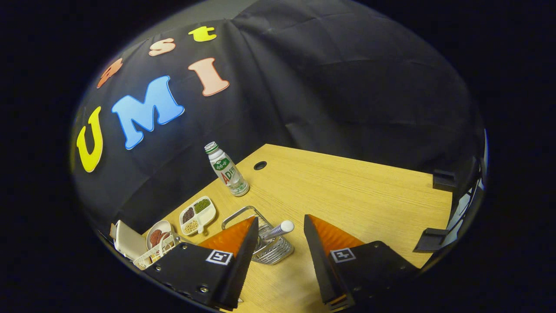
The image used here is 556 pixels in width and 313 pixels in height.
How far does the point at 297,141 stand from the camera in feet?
2.991

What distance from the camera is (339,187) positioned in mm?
335

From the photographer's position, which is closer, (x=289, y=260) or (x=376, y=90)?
(x=289, y=260)

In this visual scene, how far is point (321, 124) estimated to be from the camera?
74.4cm

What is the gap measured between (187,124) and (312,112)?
0.663 metres

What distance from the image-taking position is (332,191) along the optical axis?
0.332 m

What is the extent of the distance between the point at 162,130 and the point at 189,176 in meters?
0.302

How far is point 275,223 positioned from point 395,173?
331 millimetres

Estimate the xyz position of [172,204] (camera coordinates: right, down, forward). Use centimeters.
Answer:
(-54.3, 23.9, 52.5)

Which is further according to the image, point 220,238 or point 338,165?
point 338,165

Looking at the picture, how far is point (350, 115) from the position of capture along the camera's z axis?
1.949 feet

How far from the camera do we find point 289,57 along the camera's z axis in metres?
0.557

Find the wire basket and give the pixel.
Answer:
(271, 252)

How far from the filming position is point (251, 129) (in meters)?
0.828

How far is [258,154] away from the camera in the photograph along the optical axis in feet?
2.291

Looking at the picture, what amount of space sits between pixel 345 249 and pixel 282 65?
87.7 cm

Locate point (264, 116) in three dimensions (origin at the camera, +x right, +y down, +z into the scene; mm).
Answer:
(-113, -338, 868)

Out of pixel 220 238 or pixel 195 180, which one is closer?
pixel 220 238
